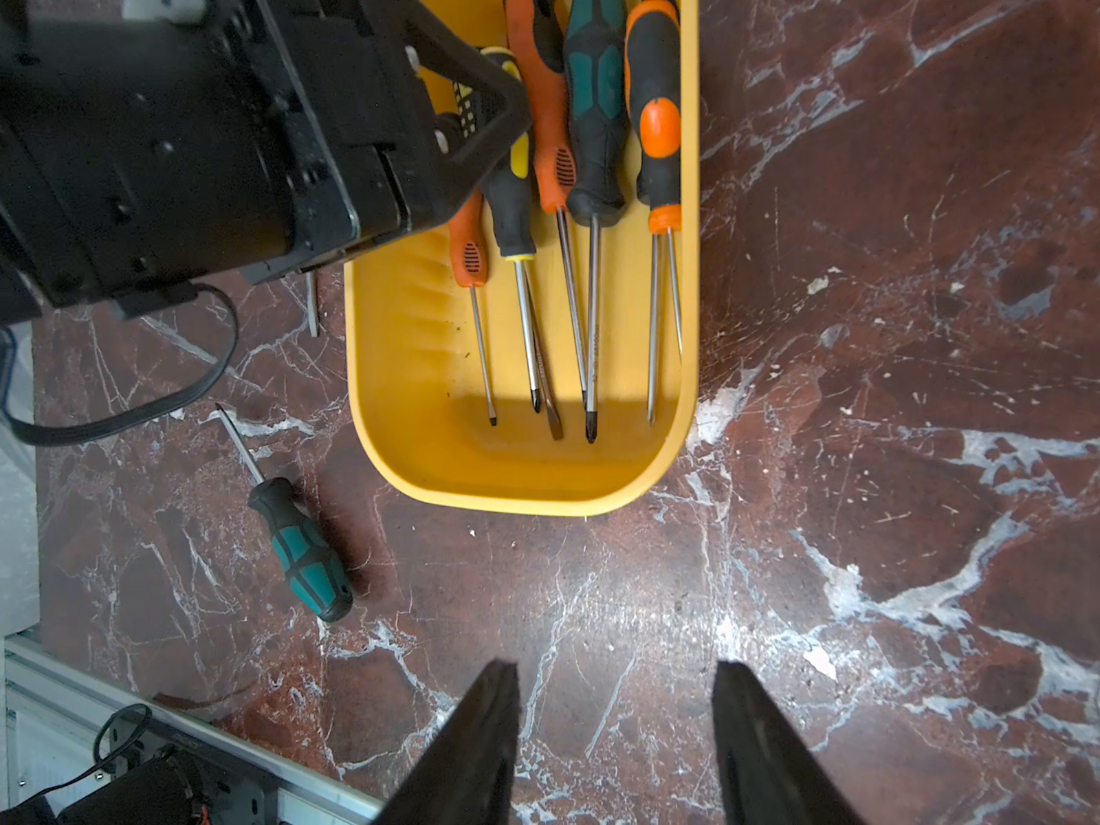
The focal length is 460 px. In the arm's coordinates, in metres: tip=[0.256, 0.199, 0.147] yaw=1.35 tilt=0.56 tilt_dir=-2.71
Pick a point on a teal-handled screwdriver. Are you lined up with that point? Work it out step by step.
Teal-handled screwdriver: at (314, 568)
Spot straight below the gripper: (719, 518)
Gap right in the image ≈ -0.246 m
Gap up in the image ≈ -0.046 m
Image right, in the arm's axes = (cos(yaw), sin(yaw)) = (cos(1.35), sin(1.35)) = (0.219, 0.976)
Image up, in the arm's axes = (-sin(yaw), cos(yaw)) = (-0.976, 0.219)
Move = gap right × image right + gap up × image up = -0.246 × (0.219, 0.976) + (-0.046) × (-0.976, 0.219) = (-0.009, -0.250) m
Target = tip + move = (0.256, 0.199) + (-0.009, -0.250) = (0.247, -0.051) m
Distance to move = √((-0.009)² + (-0.250)²) = 0.250 m
Lined up (within 0.02 m)? 0.250 ≥ 0.02, so no
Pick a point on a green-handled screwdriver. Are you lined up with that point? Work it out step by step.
Green-handled screwdriver: at (594, 41)
Spot straight below the gripper: (719, 518)
Gap right in the image ≈ -0.050 m
Gap up in the image ≈ 0.201 m
Image right, in the arm's axes = (cos(yaw), sin(yaw)) = (cos(1.35), sin(1.35)) = (0.219, 0.976)
Image up, in the arm's axes = (-sin(yaw), cos(yaw)) = (-0.976, 0.219)
Move = gap right × image right + gap up × image up = -0.050 × (0.219, 0.976) + 0.201 × (-0.976, 0.219) = (-0.207, -0.005) m
Target = tip + move = (0.256, 0.199) + (-0.207, -0.005) = (0.049, 0.194) m
Distance to move = √((-0.207)² + (-0.005)²) = 0.207 m
Lined up (within 0.02 m)? 0.207 ≥ 0.02, so no
